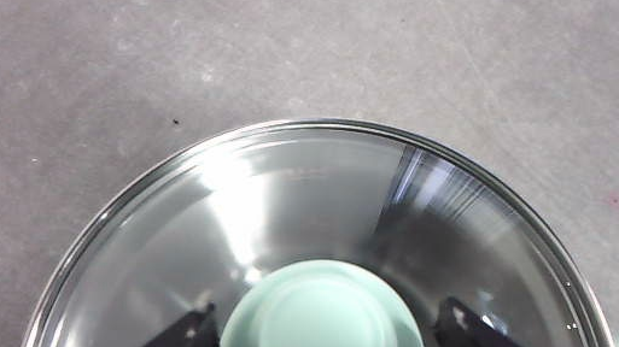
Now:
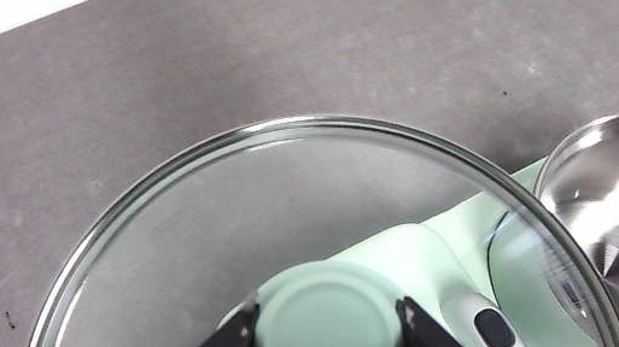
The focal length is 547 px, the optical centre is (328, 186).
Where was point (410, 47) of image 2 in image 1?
[27, 95]
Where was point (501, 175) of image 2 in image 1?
moved
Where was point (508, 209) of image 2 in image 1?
moved
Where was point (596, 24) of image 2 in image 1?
out of view
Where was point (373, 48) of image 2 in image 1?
out of view
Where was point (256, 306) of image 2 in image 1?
on the gripper
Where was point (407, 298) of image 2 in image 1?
on the gripper
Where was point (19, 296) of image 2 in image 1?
out of view
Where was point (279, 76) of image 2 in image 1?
out of view
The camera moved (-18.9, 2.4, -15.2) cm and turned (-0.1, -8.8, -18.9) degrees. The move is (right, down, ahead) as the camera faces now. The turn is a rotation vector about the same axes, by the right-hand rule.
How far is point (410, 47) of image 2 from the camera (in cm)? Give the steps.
Same point in image 1: (27, 95)
Lens distortion: small
With the camera's turn undone = (27, 95) rotated by (0.1, 8.8, 18.9) degrees = (169, 26)
Disparity in x = 169 - 410 = -241 px
Pixels from centre = 169 - 328 = -159 px
Depth = (focal length * move right - pixels from centre * move ahead) / disparity = (547 * (-18.9) - (-159) * (-15.2)) / (-241) = (-10338.3 - 2416.8) / (-241) = -12755.1 / (-241) = 52.9 cm
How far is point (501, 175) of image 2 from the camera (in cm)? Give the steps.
Same point in image 1: it moved, so can't triangulate
Estimated depth ~ 16.6 cm
